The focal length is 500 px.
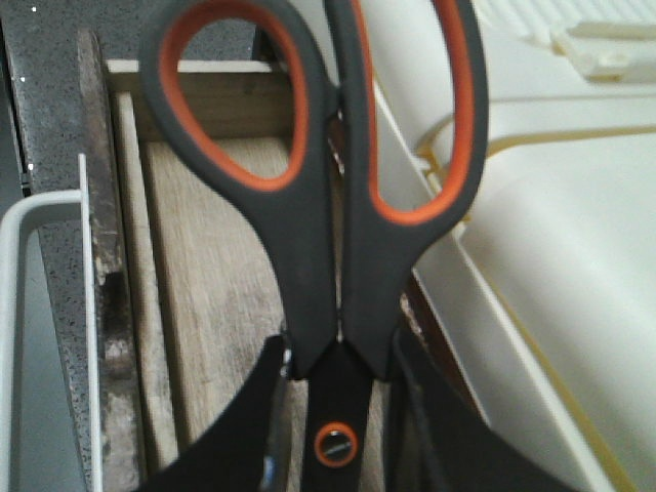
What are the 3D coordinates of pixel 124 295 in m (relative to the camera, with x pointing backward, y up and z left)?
(-0.172, -0.021, 0.071)

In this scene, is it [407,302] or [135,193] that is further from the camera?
[135,193]

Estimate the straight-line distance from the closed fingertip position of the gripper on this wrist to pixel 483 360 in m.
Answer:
0.053

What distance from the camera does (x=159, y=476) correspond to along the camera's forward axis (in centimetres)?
6.6

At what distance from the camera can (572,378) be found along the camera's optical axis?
0.397ft

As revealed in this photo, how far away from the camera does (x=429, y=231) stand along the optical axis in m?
0.114

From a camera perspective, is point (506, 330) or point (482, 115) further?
point (506, 330)

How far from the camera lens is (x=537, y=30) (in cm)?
18.0

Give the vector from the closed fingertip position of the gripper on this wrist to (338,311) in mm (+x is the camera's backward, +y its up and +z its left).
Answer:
(0, 14, -1)

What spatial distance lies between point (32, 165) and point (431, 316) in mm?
379

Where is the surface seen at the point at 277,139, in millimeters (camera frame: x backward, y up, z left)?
(-315, 60, 34)

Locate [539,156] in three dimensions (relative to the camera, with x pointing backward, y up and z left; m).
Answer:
(-0.142, 0.022, -0.058)

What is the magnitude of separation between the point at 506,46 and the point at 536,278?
87 mm

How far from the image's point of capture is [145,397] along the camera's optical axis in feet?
0.550

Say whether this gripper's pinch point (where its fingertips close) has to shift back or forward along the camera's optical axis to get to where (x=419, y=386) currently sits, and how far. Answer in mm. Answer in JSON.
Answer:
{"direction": "back", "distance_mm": 27}

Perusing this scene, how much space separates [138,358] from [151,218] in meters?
0.100

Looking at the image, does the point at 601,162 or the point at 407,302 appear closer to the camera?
the point at 601,162

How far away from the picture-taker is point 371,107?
11.2cm

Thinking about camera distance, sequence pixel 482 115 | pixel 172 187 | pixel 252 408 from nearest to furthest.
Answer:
pixel 252 408 → pixel 482 115 → pixel 172 187

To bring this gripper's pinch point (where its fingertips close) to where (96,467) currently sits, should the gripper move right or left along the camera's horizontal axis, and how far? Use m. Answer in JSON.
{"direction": "left", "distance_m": 0.069}

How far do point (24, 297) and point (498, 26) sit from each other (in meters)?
0.198

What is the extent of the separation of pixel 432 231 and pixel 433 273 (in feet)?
0.168

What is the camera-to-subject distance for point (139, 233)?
20.6cm

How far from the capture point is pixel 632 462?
0.109 meters

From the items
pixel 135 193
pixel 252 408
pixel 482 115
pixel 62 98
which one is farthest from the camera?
pixel 62 98

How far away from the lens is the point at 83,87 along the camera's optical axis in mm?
215

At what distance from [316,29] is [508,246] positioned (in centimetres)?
11.7
